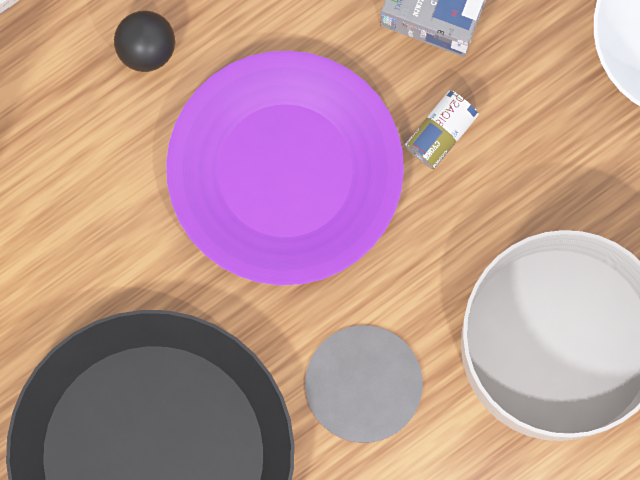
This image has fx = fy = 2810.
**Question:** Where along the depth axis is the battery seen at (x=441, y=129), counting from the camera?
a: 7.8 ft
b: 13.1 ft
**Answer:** a

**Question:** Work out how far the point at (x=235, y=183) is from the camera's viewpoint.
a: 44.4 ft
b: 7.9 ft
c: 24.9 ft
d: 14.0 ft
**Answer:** b

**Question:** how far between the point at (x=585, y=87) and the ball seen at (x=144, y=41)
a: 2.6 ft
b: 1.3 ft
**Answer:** b

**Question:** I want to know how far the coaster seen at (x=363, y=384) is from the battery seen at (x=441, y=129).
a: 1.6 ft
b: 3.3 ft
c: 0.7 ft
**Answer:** c

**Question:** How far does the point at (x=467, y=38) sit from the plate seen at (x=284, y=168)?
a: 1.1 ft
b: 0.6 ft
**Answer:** b

